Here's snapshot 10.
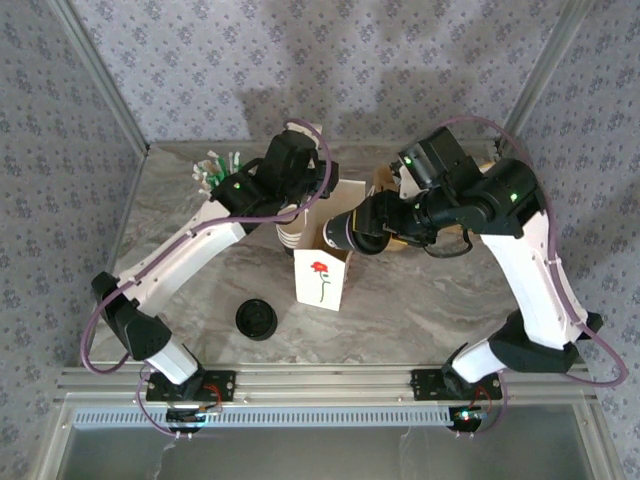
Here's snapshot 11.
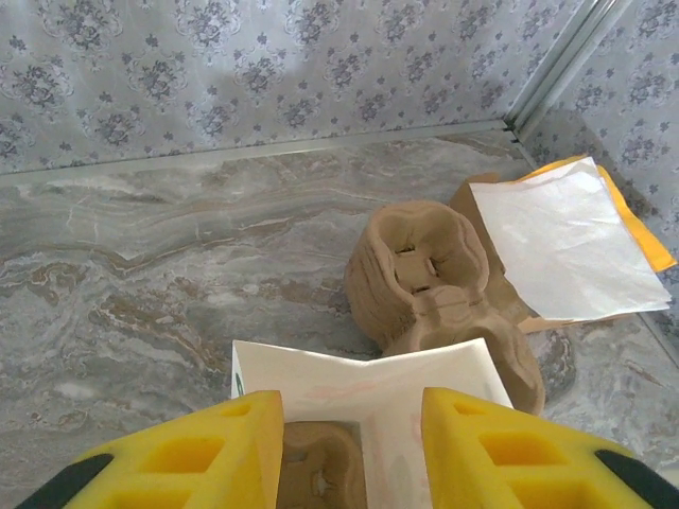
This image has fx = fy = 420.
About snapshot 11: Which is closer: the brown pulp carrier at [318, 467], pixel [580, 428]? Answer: The brown pulp carrier at [318, 467]
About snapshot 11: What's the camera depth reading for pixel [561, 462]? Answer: Around 2.4 inches
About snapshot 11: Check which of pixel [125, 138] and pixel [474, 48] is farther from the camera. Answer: Pixel [474, 48]
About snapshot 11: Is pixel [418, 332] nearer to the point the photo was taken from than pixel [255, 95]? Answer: Yes
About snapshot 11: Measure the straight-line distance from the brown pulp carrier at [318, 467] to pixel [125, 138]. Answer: Around 17.3 inches
